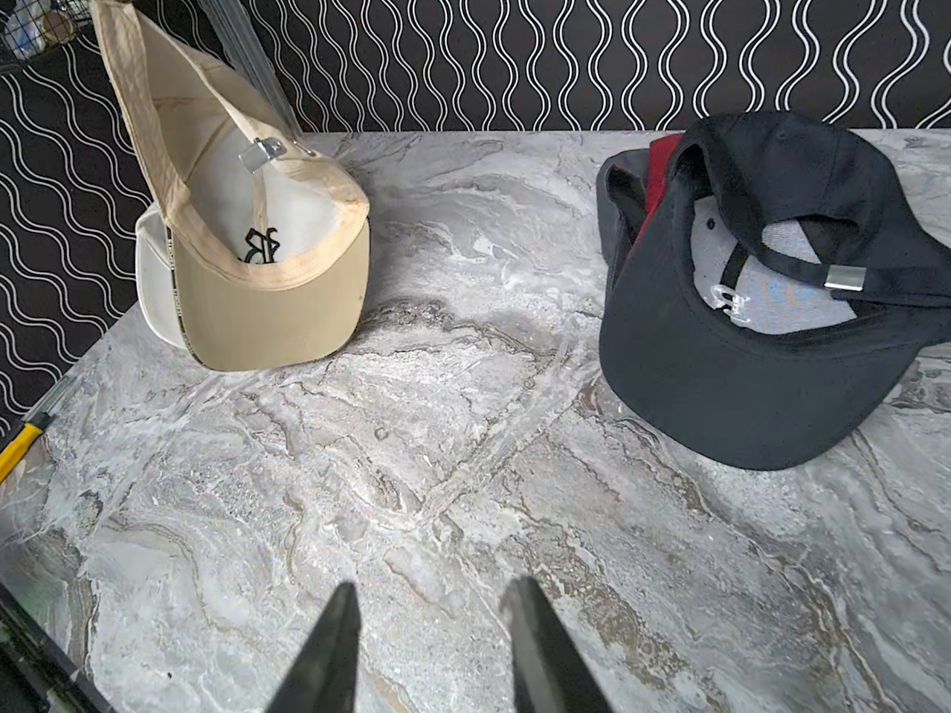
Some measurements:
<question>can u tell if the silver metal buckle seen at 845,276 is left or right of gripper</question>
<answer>right</answer>
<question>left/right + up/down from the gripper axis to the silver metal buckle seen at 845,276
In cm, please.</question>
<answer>right: 27.5, down: 3.7</answer>
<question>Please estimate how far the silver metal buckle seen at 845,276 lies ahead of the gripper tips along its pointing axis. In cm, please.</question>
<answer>25.9</answer>
